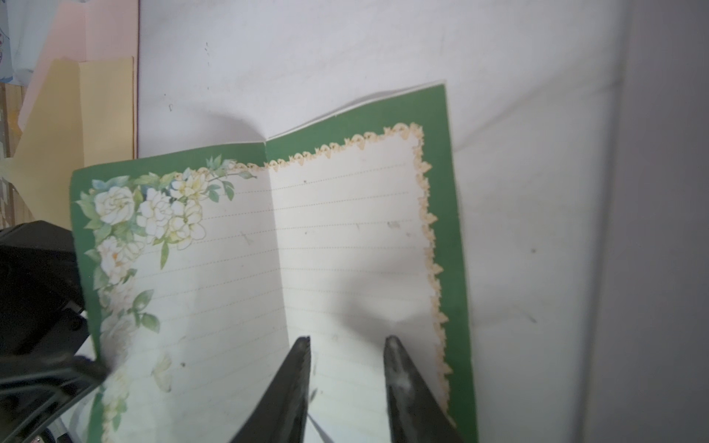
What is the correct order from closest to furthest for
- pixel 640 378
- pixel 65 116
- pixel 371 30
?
pixel 640 378
pixel 371 30
pixel 65 116

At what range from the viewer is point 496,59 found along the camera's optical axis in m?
0.074

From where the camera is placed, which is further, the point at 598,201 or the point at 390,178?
the point at 390,178

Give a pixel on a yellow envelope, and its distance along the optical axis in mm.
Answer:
[68,114], 231 mm

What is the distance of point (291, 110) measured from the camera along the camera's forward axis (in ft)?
0.372

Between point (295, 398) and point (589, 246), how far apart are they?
0.304ft

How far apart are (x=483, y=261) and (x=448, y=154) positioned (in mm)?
34

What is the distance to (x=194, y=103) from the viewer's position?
0.150m

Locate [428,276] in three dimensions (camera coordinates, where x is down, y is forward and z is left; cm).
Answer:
(2.1, 8.9, -2.9)

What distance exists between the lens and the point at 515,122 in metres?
0.073

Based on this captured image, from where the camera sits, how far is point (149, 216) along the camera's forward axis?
0.100 metres

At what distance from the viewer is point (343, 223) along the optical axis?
4.06 inches

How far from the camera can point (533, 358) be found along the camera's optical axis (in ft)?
0.246

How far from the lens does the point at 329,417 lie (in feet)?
0.371

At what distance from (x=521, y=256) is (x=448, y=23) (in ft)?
0.236

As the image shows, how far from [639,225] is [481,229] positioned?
0.035 m

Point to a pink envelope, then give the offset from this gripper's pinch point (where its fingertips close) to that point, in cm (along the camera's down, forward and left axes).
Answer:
(111, 35), offset (-18.5, 10.5, 19.1)

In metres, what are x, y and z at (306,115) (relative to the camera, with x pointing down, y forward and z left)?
(-0.040, 0.110, 0.018)

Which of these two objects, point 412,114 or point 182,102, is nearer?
point 412,114
